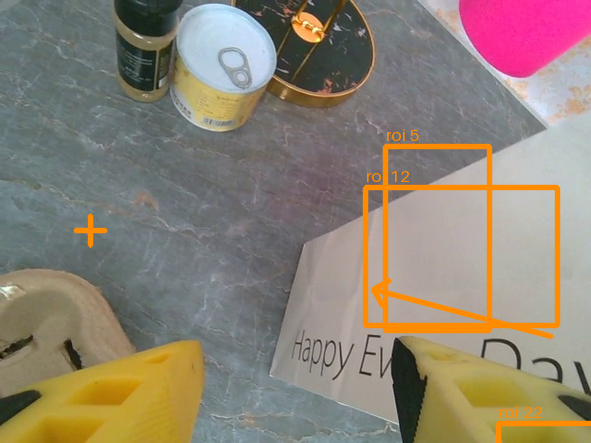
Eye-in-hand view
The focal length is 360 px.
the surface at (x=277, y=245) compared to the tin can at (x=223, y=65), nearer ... The tin can at (x=223, y=65).
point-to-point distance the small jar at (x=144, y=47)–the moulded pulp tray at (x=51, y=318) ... 179 millimeters.
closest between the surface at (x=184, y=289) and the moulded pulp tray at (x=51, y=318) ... The moulded pulp tray at (x=51, y=318).
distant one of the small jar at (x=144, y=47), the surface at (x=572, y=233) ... The small jar at (x=144, y=47).
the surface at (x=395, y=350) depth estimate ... 88 millimeters.
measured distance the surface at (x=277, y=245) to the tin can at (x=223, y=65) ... 146 millimeters.
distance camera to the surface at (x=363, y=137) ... 376 millimeters.
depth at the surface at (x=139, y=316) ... 256 millimeters.
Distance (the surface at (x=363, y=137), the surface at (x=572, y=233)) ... 282 millimeters.
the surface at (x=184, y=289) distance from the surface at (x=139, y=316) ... 35 millimeters.
